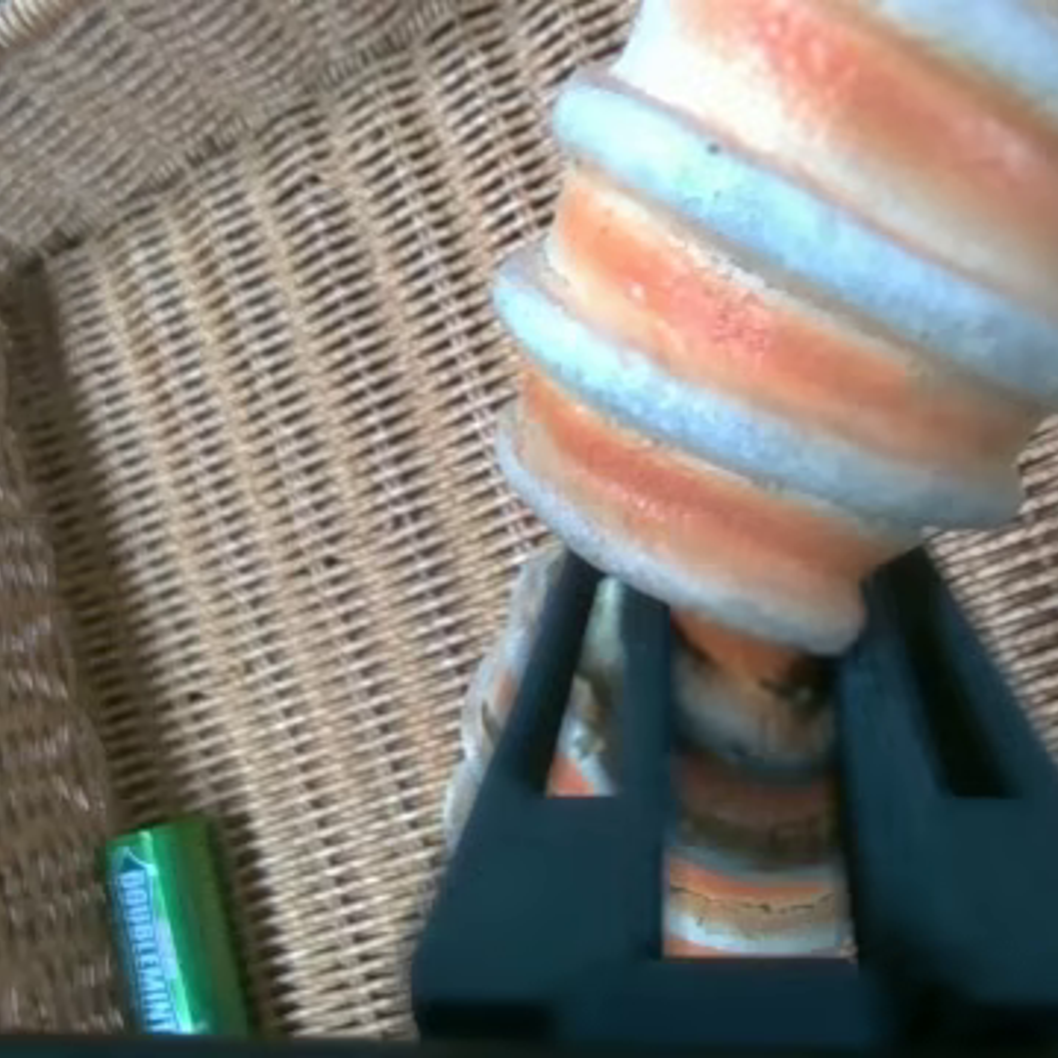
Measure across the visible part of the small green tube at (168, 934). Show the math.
Actual span ~ 2.9 cm
Edges: (114, 945), (229, 923)
Span in pixels = sqrt((229 - 114)**2 + (945 - 923)**2) = 117 px
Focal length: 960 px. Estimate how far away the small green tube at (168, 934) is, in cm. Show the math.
Depth = focal length * actual span / span in pixels = 960 * 2.9 / 117 = 23.8 cm
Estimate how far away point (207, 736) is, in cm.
27.1
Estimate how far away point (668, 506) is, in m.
0.08
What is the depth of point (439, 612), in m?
0.25
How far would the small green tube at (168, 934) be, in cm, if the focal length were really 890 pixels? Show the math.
Depth = focal length * actual span / span in pixels = 890 * 2.9 / 117 = 22.1 cm
